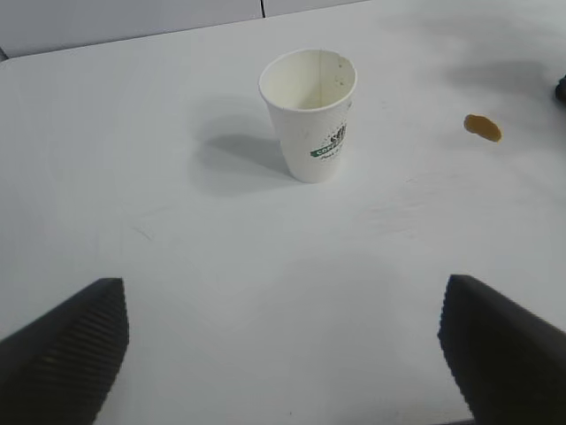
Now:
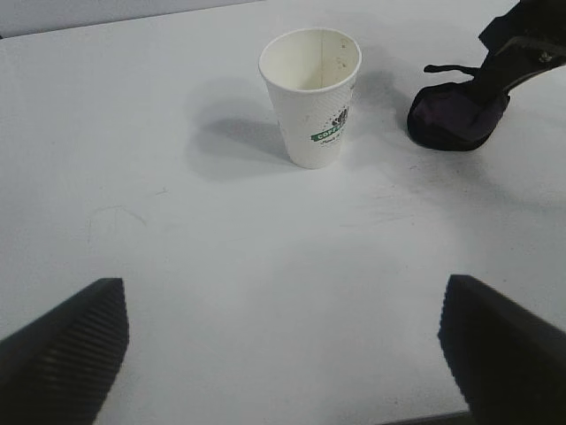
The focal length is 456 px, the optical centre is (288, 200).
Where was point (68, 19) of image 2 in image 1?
[70, 38]
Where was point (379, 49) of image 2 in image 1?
[375, 63]
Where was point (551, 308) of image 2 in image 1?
[548, 316]
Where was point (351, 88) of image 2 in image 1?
[349, 106]
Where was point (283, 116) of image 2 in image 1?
[283, 134]
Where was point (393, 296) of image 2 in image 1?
[393, 307]
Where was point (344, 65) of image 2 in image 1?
[341, 84]
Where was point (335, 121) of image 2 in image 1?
[334, 138]
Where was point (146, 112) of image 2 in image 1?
[149, 129]
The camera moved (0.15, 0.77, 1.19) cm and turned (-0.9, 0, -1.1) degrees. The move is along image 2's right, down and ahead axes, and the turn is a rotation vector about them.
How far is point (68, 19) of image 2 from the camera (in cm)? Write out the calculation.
In image 1: (70, 38)
Lens distortion: small
With the camera's turn undone = (70, 38) rotated by (0.9, 0, 1.1) degrees = (72, 26)
Shift in y = 26 - 19 = 7 px, too small to triangulate
Depth ≈ 73.4 cm
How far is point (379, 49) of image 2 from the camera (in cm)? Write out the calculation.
In image 1: (375, 63)
Lens distortion: small
With the camera's turn undone = (375, 63) rotated by (0.9, 0, 1.1) degrees = (378, 57)
Shift in y = 57 - 49 = 8 px, too small to triangulate
Depth ≈ 59.6 cm
